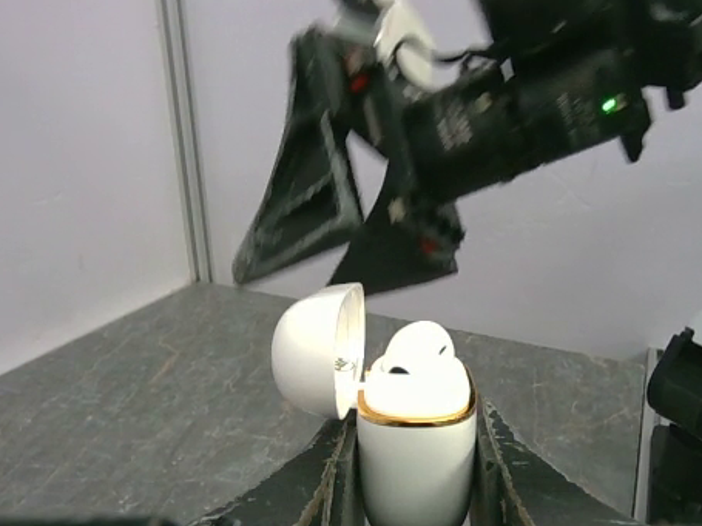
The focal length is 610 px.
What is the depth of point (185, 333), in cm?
81.1
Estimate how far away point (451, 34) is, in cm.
75.0
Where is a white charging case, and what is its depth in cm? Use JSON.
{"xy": [414, 401], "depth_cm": 10.9}
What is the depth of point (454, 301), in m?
0.879
